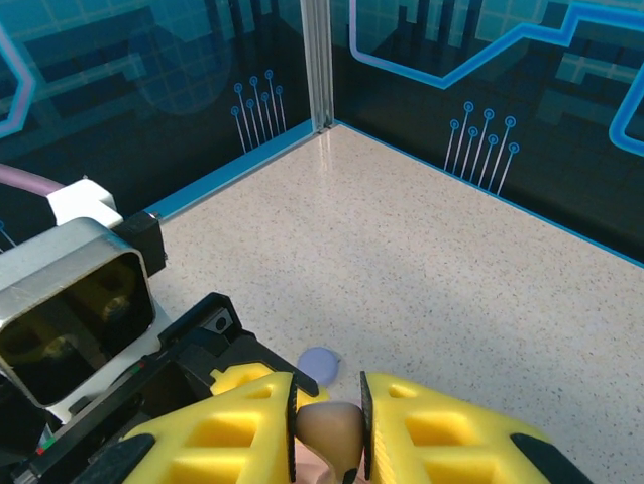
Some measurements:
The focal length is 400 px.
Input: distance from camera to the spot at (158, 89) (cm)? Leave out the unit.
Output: 64.7
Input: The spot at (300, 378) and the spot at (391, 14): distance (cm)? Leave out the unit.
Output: 69.8
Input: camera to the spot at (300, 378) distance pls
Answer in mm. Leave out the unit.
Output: 145
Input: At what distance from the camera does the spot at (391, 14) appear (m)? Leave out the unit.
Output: 0.673
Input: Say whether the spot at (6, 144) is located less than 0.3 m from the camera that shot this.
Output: no
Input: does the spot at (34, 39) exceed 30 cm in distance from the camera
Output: yes
